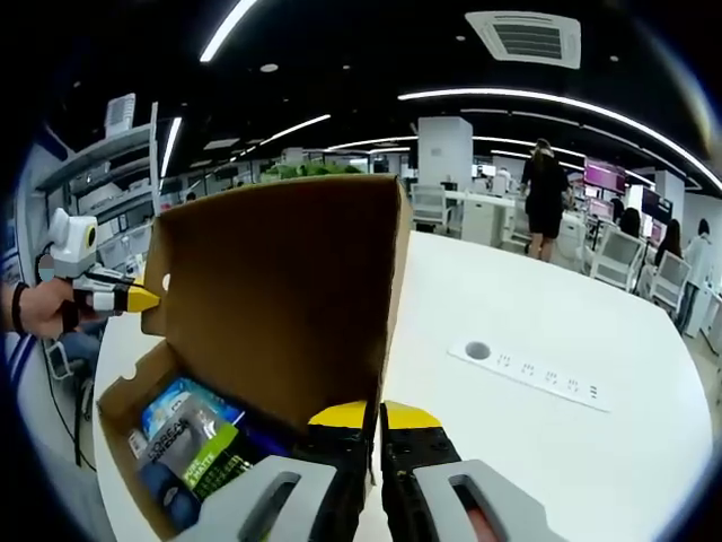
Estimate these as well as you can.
Q1. Tell me how far into the scene the surface at (x=500, y=157) sits, measured from the camera.
A1. 483.1 centimeters.

Q2. What depth does the camera see the surface at (x=188, y=165) at?
A2. 397.6 centimeters.

Q3. Give me the range from the camera to the surface at (x=465, y=308).
A3. 44.8 centimeters.

Q4. camera to the surface at (x=419, y=269) distance pls
A4. 63.3 centimeters.

Q5. Which is closer to the camera if you compare the surface at (x=410, y=308) and the surface at (x=486, y=248)?
A5. The surface at (x=410, y=308).

Q6. Tell me the distance from the viewpoint to the surface at (x=439, y=119).
A6. 436.7 centimeters.

